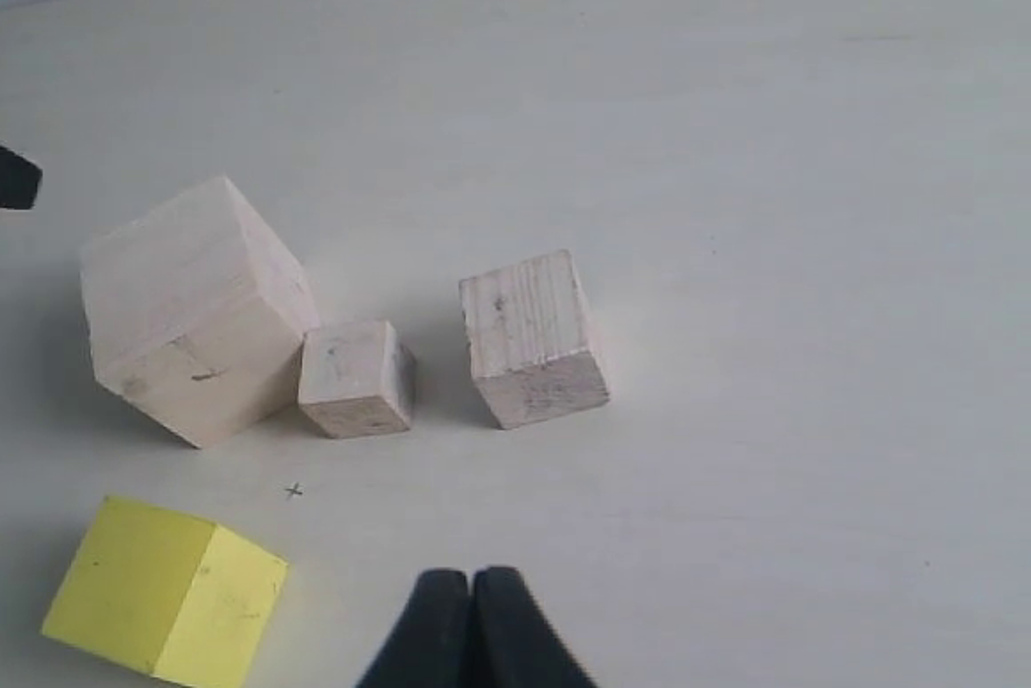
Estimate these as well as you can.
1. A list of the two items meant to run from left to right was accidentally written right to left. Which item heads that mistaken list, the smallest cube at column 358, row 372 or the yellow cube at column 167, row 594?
The smallest cube
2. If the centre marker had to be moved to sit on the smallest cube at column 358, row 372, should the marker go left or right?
Left
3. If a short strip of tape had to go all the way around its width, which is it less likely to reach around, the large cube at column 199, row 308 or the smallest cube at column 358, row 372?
The large cube
